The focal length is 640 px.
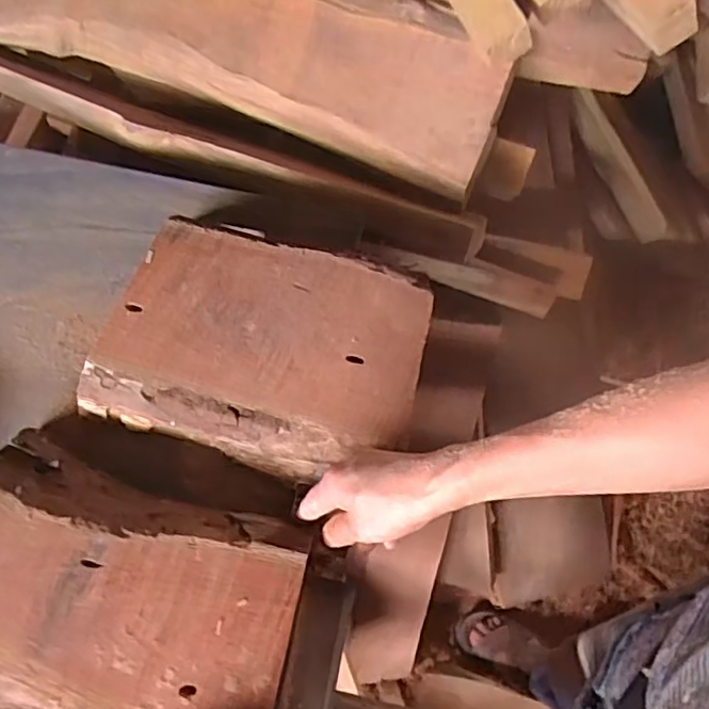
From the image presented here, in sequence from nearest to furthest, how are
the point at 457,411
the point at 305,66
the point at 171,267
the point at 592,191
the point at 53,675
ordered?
the point at 53,675 → the point at 171,267 → the point at 305,66 → the point at 457,411 → the point at 592,191

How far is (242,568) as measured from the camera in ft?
1.703

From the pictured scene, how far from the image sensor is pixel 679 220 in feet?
5.488

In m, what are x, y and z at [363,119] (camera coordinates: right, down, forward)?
(0.010, -0.313, 0.862)

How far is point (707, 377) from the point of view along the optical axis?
39.3 centimetres

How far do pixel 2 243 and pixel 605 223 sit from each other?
1.006m

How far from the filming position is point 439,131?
2.761 ft

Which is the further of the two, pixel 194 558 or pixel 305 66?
pixel 305 66

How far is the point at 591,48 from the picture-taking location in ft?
2.819

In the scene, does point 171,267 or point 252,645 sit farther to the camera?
point 171,267

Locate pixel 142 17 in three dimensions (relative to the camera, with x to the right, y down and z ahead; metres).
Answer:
(-0.314, -0.496, 0.934)

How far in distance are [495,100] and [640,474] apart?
570mm

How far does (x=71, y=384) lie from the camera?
0.642 metres

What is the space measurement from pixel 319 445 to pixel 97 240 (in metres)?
0.369

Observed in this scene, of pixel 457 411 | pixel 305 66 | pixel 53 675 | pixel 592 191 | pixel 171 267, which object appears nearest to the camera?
pixel 53 675

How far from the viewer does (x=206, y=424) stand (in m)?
0.592

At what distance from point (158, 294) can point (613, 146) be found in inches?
38.33

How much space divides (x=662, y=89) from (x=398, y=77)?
35.34 inches

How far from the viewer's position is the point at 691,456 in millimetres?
406

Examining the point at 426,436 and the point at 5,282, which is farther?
the point at 426,436

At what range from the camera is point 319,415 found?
0.591 m

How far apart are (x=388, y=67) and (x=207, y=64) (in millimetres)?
267

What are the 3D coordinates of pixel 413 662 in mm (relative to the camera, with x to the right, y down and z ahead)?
(103, 551, 1150)
